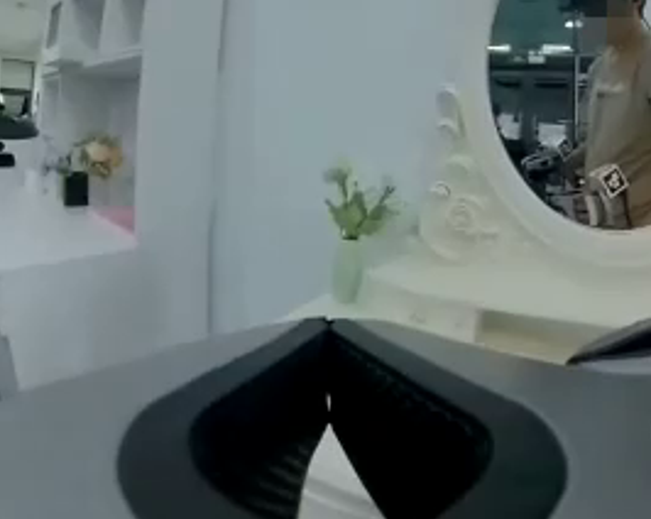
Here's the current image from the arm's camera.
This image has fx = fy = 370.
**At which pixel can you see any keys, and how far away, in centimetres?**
The camera can't see the keys from here.

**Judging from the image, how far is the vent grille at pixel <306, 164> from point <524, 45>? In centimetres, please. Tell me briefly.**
I can't see the vent grille here.

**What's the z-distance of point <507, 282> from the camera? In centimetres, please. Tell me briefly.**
By my estimate, point <507, 282> is 61.8 cm from the camera.

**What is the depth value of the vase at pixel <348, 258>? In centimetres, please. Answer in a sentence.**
The image puts the vase at pixel <348, 258> at a depth of 71.1 cm.

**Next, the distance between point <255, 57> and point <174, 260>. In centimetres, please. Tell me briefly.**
distance from point <255, 57> to point <174, 260> is roughly 64.1 cm

